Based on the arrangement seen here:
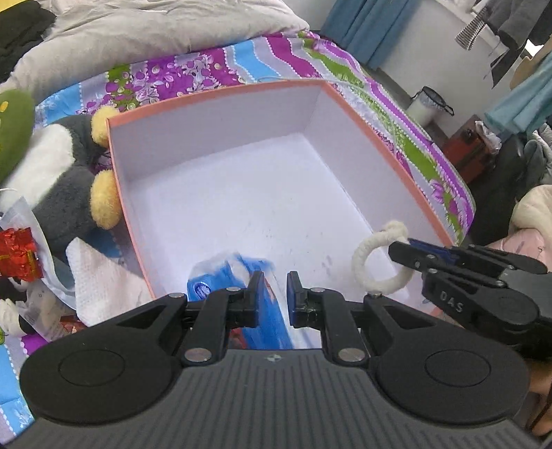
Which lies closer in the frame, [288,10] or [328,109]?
[328,109]

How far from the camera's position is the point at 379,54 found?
1.684 metres

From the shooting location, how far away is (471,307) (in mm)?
111

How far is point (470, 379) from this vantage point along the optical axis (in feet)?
0.134

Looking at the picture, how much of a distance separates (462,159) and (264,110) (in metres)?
1.437

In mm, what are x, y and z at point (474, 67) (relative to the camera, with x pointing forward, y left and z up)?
(1210, -1459, 1132)

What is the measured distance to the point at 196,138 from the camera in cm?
32.1

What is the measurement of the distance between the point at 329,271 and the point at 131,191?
0.938 ft

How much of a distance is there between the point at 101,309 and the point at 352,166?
1.220 feet

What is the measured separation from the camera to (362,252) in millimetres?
232

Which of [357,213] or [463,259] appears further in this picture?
[357,213]

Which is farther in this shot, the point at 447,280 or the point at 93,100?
the point at 93,100

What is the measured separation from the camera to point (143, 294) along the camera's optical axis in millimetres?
245

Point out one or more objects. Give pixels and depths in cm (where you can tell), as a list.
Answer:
- green plush [12, 127]
- blue tissue pack [222, 279]: 25.0 cm
- red foil packet [15, 256]
- white cloth [102, 281]: 21.6 cm

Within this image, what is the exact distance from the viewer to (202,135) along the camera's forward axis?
323 mm

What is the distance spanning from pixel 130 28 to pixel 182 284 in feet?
1.555

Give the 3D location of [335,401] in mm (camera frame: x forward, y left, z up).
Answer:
(45, -12, -37)

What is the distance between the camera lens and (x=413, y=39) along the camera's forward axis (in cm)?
145.9
